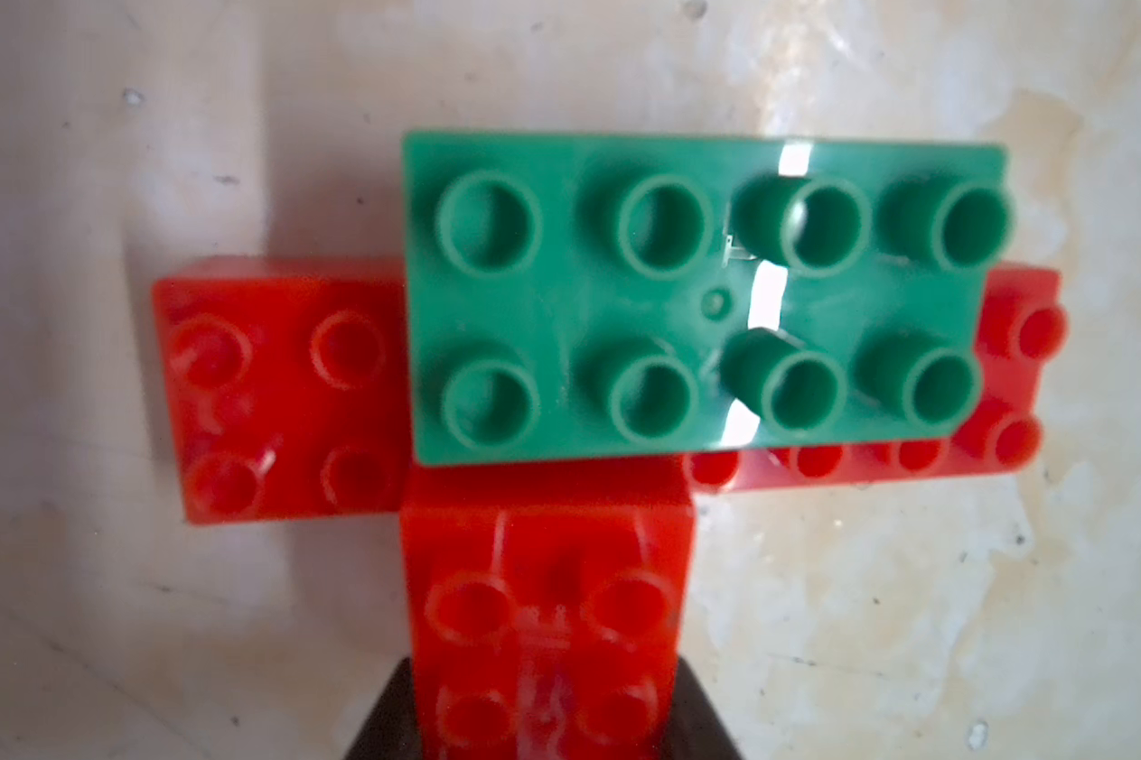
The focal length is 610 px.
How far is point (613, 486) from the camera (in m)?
0.068
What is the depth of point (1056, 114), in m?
0.103
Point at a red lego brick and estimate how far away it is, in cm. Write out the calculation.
Location: (550, 550)
Endpoints: (415, 683), (674, 672)
Size in the image = sqrt((674 - 415)**2 + (683 - 672)**2) = 259 px
Real size ~ 3.1 cm
Distance from the camera = focal length * real size / size in the image = 610 * 3.1 / 259 = 7.3 cm
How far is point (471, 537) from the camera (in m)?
0.065
